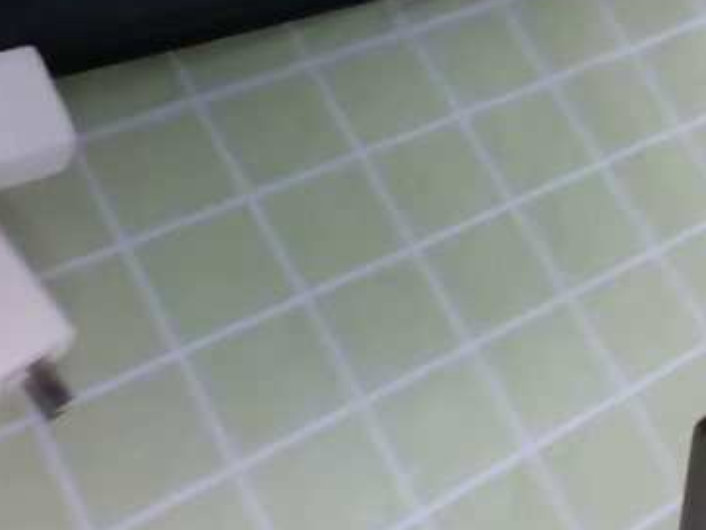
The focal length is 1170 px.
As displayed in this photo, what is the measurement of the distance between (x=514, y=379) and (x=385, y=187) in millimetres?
82

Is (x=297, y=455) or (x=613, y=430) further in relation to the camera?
(x=613, y=430)

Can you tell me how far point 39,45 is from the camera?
372mm

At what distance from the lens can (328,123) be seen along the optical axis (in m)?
0.424

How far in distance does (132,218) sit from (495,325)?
5.19 inches

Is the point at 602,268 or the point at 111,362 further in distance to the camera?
the point at 602,268

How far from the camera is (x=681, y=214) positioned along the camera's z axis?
1.531ft

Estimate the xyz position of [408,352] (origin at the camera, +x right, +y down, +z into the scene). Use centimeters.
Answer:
(1.9, 2.9, 39.8)

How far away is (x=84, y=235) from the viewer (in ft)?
1.219

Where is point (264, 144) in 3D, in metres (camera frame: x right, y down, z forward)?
(-0.031, -0.042, 0.410)

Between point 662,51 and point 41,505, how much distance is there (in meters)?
0.319

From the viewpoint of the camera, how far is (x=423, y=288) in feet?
1.344

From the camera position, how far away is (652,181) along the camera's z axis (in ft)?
1.537

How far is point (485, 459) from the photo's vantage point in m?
0.392

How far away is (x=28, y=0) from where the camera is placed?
363 mm

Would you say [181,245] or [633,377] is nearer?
[181,245]

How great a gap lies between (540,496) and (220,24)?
0.197 metres

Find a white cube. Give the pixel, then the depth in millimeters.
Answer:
[0,117], 347 millimeters
